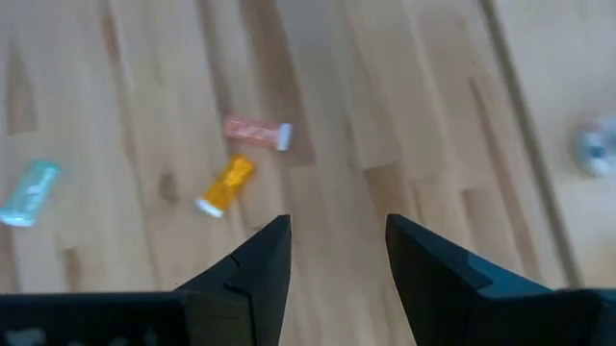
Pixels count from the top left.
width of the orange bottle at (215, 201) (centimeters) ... 2.3
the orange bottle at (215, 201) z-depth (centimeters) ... 29.3
